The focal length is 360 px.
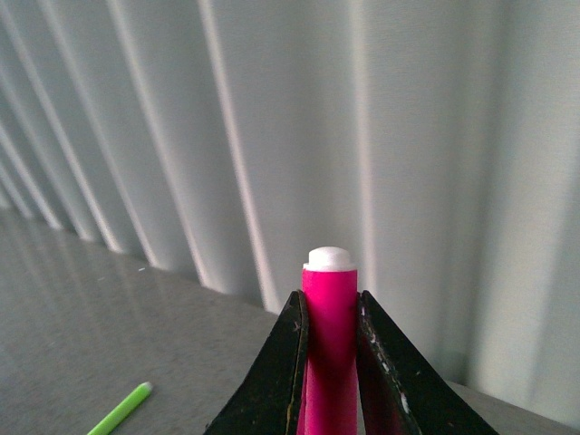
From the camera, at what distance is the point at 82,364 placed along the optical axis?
1.610ft

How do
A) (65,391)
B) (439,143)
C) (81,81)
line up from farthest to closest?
1. (81,81)
2. (65,391)
3. (439,143)

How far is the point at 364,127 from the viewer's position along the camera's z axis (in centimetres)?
31.2

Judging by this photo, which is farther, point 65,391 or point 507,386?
point 65,391

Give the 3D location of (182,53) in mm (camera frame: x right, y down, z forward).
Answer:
(-126, -198, 420)

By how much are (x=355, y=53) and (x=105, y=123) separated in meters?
0.430

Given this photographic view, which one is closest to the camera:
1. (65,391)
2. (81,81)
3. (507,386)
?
(507,386)

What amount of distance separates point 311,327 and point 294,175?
34.5 cm

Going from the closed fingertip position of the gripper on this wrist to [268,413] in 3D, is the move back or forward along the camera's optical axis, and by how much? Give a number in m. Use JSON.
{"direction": "back", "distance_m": 0.042}

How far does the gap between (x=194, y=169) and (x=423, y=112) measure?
0.312 metres

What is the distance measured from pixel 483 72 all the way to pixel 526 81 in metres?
0.042

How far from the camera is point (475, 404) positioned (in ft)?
1.228

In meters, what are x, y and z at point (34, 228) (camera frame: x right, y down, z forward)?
(-0.697, 0.019, 0.976)

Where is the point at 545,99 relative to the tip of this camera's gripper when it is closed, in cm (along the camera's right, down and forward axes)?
(16.7, -10.7, 14.5)

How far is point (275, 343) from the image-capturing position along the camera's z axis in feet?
0.247

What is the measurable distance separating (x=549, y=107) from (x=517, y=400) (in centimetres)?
29.0

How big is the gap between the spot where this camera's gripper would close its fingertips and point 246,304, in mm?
489

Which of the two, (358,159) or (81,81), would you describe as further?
(81,81)

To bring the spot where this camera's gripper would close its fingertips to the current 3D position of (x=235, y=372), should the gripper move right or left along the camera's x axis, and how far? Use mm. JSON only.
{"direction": "left", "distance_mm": 77}

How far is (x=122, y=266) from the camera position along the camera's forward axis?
0.717 meters

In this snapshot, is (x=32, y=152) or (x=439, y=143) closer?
(x=439, y=143)

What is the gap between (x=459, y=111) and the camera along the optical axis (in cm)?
31.0

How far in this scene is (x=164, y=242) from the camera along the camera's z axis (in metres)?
0.650

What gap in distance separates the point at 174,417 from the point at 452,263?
352 mm

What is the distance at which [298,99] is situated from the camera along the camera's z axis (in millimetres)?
387

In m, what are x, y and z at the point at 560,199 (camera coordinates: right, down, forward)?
(0.191, -0.016, 0.252)

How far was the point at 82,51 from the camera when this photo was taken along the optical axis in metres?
0.503
